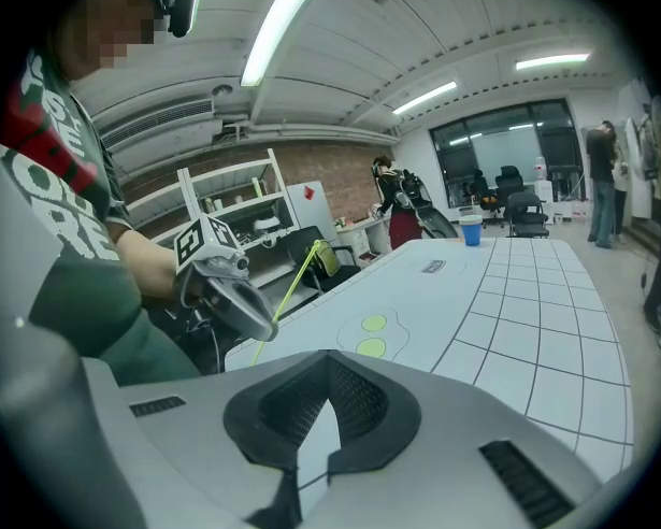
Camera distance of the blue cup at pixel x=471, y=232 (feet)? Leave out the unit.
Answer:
1.3
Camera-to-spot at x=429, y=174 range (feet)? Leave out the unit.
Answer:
12.0
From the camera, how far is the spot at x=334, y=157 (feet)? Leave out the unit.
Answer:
9.6
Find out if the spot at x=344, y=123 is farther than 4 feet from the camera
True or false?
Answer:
true
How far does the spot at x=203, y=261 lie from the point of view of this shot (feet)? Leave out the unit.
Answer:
0.6
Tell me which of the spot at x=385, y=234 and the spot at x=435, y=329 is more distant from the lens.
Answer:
spot at x=385, y=234
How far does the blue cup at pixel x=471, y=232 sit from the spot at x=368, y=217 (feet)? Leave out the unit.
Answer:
10.8
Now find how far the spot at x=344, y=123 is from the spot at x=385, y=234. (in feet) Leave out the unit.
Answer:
8.1
